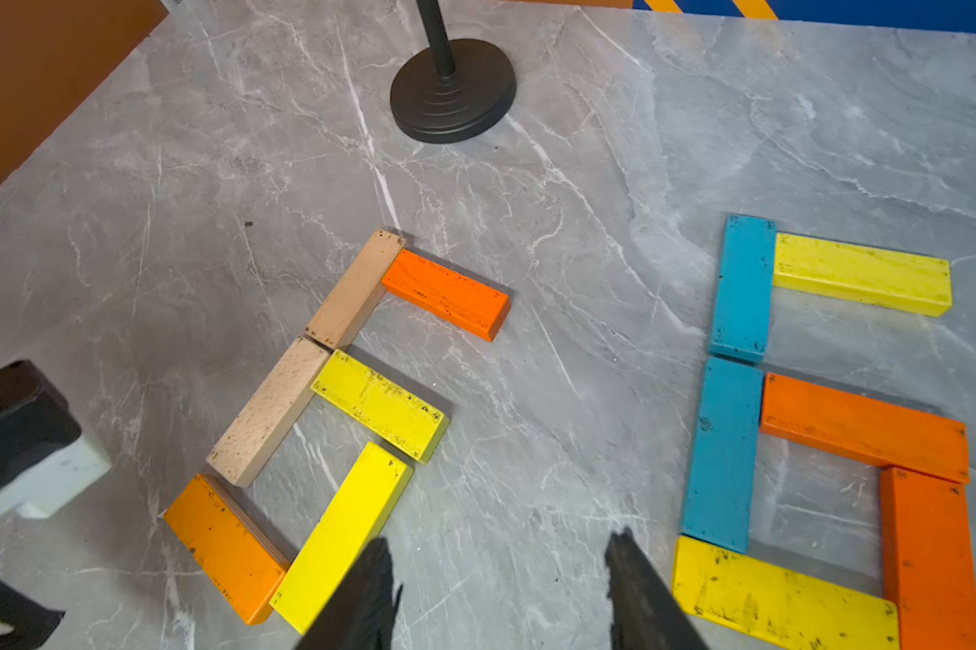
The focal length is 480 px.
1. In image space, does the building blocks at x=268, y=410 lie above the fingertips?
yes
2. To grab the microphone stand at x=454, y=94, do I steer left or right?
left
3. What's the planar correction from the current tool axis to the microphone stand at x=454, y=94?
left: 44 mm / up: 48 mm
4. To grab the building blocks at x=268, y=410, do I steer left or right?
left
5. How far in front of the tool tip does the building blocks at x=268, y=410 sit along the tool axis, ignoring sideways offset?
179 mm
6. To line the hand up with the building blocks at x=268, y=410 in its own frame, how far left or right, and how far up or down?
left: 152 mm / down: 112 mm
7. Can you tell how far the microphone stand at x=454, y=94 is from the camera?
410 mm
